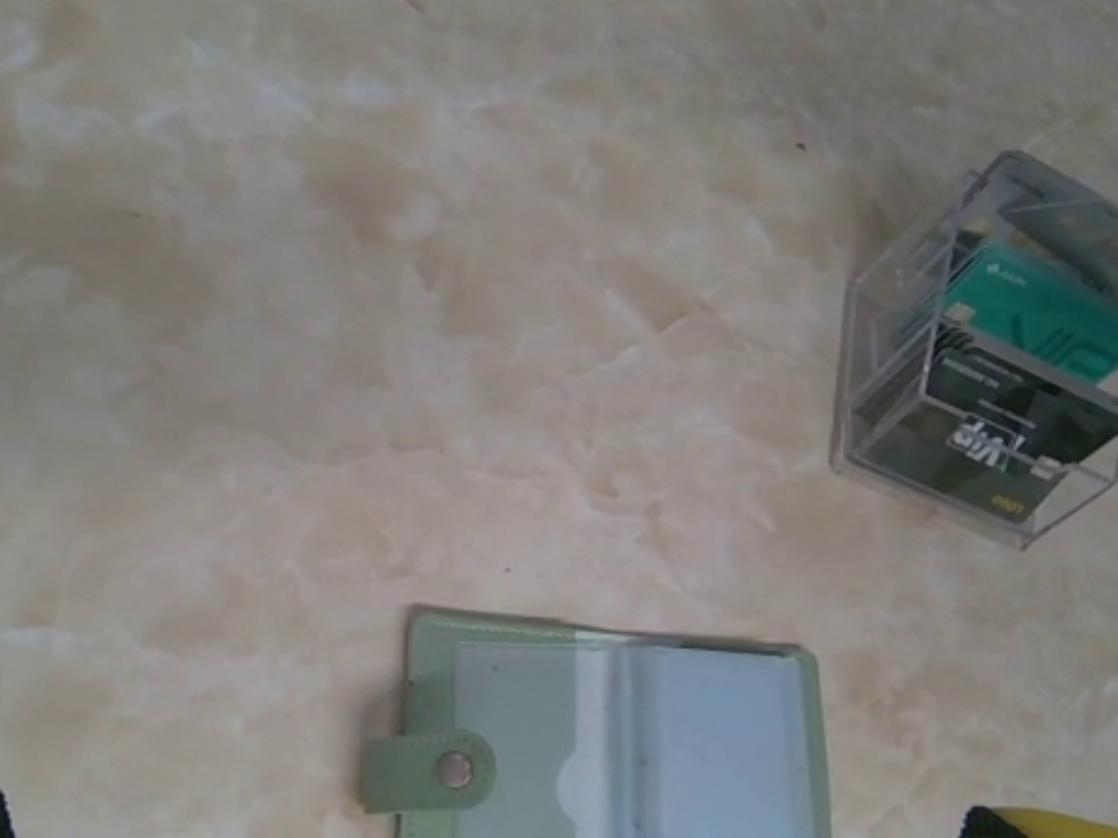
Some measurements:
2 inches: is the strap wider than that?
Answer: no
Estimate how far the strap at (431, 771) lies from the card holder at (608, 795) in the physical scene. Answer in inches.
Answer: Estimated: 2.8 inches.
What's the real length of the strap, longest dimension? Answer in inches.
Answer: Best guess, 1.6 inches.
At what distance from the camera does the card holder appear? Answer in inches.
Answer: About 12.4 inches.
